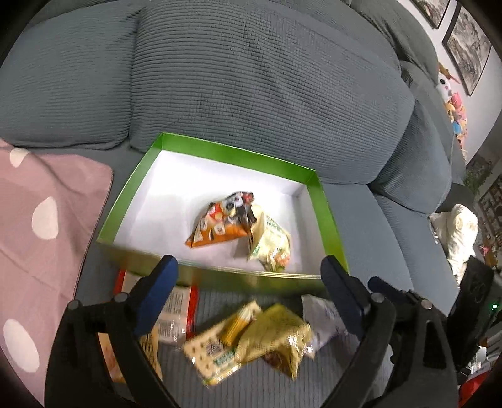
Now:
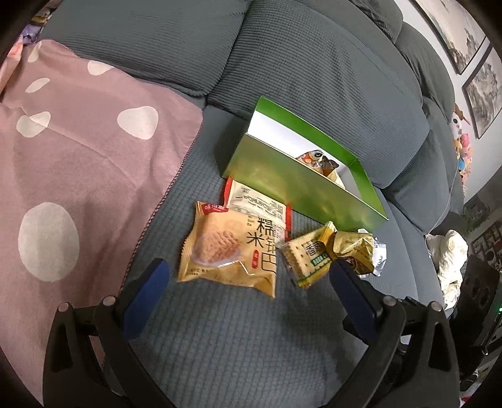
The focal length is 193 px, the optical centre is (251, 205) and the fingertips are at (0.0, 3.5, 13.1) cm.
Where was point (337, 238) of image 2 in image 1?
[243, 341]
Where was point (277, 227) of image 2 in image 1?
[173, 326]
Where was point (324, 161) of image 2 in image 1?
[240, 214]
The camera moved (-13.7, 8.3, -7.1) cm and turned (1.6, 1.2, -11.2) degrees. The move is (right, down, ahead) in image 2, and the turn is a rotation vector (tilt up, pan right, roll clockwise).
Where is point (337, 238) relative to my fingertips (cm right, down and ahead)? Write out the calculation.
Match in image 1: (243, 341)
Lens distortion: too large to triangulate
Depth by eye ≈ 21.1 cm
Right of the camera ≈ 10.3 cm
Down from the camera ≈ 4.0 cm
From the fingertips = (right, down, depth) - fingertips = (10.3, 4.0, 21.1) - (0.0, 3.5, 13.1) = (10.3, 0.5, 8.0) cm
Would closing now pinch that exact spot? no
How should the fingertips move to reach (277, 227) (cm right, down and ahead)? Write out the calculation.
Match in image 1: (173, 326)
Lens distortion: too large to triangulate
Depth by eye ≈ 22.3 cm
Right of the camera = (x - centre x) * depth / focal length = (277 - 251) * 22.3 / 193 = 3.0 cm
Down from the camera = (y - centre y) * depth / focal length = (227 - 205) * 22.3 / 193 = 2.5 cm
From the fingertips = (right, down, depth) - fingertips = (3.0, 2.5, 22.3) - (0.0, 3.5, 13.1) = (3.0, -1.0, 9.2) cm
Would closing now pinch that exact spot? no
